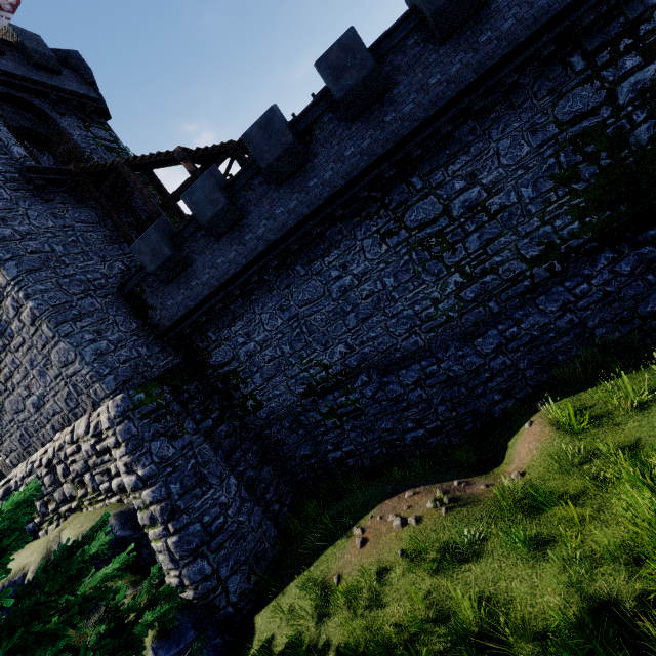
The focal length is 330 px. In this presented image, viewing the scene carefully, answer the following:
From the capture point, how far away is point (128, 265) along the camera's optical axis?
1486cm

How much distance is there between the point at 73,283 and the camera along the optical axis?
12.4 metres

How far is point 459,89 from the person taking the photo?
9297mm

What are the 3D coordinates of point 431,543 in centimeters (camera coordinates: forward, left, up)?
(761, -239, -500)

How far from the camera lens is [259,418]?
15.0 meters

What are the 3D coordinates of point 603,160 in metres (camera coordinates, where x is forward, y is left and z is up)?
(9.59, -8.05, 4.90)

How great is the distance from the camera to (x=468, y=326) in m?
11.8

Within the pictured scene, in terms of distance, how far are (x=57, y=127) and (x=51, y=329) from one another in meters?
11.1

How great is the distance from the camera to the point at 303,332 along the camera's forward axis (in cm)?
1322

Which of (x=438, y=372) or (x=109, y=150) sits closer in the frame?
(x=438, y=372)

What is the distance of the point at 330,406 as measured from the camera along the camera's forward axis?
13484 millimetres

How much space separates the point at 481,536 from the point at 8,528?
7989 millimetres

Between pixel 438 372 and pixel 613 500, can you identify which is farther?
pixel 438 372

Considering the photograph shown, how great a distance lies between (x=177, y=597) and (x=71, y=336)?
31.5ft

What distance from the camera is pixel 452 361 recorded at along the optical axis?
11844mm

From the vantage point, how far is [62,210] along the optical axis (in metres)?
13.6

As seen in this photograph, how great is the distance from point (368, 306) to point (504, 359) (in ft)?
16.4

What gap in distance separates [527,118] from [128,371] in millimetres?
15796

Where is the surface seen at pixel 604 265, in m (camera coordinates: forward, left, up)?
(10.12, -8.53, 1.91)

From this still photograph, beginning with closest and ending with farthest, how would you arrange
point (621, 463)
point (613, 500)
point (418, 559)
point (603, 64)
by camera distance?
point (613, 500) → point (621, 463) → point (418, 559) → point (603, 64)

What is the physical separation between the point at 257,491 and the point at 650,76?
1809cm

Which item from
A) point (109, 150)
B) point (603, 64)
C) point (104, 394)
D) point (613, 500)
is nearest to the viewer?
point (613, 500)

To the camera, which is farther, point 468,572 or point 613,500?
point 468,572
